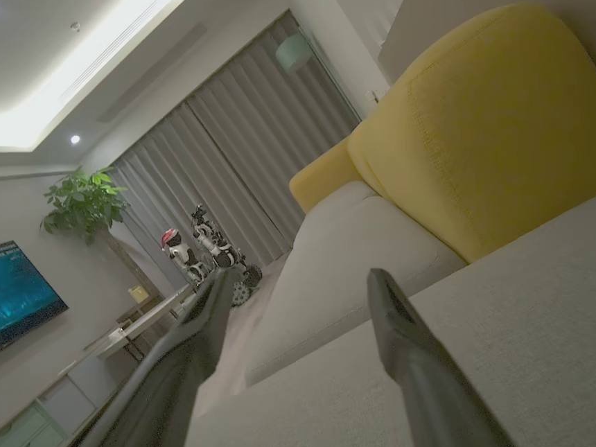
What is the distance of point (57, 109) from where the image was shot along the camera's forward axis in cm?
317.8

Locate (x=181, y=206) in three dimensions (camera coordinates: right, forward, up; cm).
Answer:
(-136.2, 405.5, 19.1)

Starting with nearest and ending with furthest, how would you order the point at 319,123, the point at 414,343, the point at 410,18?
the point at 414,343 < the point at 410,18 < the point at 319,123

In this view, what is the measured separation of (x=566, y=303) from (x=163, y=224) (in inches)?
166.29

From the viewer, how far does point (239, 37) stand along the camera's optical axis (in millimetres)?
3642

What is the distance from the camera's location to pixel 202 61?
3729mm

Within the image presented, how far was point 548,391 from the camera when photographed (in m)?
0.250

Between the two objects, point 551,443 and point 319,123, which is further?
point 319,123

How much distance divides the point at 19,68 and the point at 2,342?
2097 mm

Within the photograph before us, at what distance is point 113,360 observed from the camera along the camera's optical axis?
251.7 cm

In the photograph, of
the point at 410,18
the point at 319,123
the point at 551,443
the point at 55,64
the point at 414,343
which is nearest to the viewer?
the point at 414,343

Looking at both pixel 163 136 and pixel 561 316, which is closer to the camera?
pixel 561 316

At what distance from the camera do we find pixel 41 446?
1.806 m

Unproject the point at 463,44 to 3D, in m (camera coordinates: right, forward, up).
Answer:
(0.270, 0.578, 0.292)

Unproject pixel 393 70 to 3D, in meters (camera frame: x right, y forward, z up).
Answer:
(0.452, 1.680, 0.723)

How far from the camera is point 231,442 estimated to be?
0.453 metres

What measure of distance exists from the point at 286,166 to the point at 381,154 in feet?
9.335

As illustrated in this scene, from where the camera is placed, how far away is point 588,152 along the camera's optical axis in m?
0.559

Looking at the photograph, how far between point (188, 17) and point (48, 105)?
4.972 feet

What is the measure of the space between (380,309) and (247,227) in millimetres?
3947

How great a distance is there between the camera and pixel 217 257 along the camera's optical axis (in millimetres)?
3156

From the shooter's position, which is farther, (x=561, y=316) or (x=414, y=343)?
(x=561, y=316)

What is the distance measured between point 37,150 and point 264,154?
230.9 centimetres
